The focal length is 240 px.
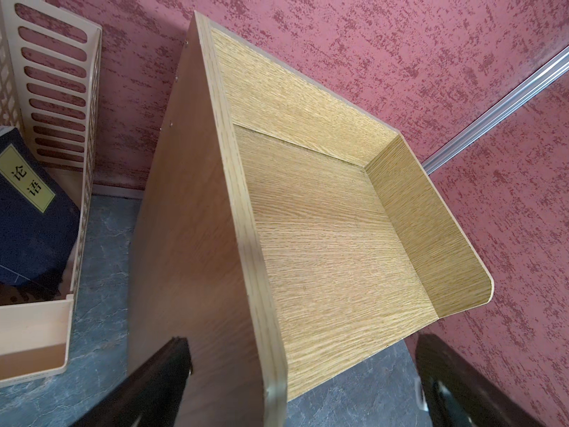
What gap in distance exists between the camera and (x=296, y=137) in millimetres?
315

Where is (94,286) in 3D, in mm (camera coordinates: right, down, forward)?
(-298, 108, 408)

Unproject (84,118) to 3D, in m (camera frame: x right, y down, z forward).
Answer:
(-0.307, -0.138, 0.396)

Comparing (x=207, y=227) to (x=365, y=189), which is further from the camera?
(x=365, y=189)

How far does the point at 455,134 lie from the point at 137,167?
83.2 cm

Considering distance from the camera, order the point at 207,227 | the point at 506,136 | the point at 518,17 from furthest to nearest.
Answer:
the point at 506,136
the point at 518,17
the point at 207,227

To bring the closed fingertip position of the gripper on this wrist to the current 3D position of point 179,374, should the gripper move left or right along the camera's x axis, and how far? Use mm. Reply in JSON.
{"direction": "left", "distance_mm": 46}

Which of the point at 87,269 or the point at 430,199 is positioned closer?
the point at 430,199

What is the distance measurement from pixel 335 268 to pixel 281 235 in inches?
2.70

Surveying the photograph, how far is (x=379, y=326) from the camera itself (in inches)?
9.44

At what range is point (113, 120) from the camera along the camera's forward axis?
41.4 centimetres

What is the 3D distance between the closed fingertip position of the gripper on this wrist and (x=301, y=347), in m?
0.10

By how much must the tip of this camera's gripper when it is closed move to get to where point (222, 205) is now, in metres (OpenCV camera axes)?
(-0.038, -0.053, 0.026)

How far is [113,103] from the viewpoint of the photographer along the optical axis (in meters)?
0.39

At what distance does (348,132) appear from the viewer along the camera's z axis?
1.093ft

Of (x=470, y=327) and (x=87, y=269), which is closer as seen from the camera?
(x=87, y=269)

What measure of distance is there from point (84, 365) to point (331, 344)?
36.5cm

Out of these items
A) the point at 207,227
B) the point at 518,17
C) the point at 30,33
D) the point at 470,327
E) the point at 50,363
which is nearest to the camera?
the point at 207,227

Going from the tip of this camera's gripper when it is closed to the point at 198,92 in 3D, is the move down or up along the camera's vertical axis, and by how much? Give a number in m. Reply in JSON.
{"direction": "up", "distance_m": 0.127}

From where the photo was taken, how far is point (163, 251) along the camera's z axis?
8.79 inches

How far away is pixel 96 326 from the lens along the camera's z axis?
1.263 ft

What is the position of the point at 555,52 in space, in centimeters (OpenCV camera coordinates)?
(63.0, -35.1, 50.0)

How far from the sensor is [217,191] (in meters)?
0.13

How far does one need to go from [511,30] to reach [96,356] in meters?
0.88

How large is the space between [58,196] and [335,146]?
0.41 meters

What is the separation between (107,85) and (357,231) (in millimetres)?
407

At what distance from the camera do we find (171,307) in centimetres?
18.8
